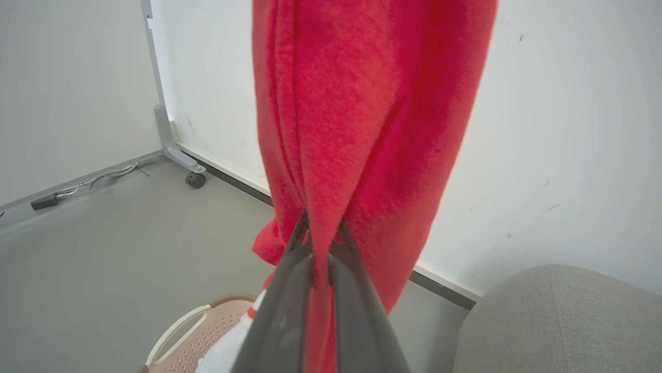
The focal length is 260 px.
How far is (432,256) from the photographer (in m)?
0.642

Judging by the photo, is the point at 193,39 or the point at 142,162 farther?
the point at 142,162

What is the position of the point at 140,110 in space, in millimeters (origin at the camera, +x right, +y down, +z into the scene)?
(-630, -322, 802)

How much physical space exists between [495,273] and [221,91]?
901 mm

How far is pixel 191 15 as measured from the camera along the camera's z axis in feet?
2.234

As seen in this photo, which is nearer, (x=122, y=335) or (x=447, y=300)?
(x=122, y=335)

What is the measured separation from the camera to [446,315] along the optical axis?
63.6 centimetres

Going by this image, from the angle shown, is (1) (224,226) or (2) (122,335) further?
(1) (224,226)

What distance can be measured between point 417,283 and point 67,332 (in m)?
0.826

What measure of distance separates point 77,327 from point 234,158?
1.964 ft

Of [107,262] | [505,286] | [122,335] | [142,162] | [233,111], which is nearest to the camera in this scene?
[505,286]

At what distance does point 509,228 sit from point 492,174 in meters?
0.126

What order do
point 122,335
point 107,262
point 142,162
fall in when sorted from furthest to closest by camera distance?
point 142,162 > point 107,262 > point 122,335

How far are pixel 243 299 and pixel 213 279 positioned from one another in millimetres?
229

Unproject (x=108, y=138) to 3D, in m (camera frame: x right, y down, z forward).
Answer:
(-0.708, -0.222, 0.763)

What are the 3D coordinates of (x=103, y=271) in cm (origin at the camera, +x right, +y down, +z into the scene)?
(-58.2, 16.1, 61.3)

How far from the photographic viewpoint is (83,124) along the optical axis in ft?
2.277

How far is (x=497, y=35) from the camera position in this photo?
0.387 meters

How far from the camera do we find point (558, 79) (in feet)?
1.228

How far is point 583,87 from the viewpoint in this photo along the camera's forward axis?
1.190ft

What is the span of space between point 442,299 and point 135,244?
2.834ft

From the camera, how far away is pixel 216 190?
2.989 feet

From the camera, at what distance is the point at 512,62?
15.55 inches
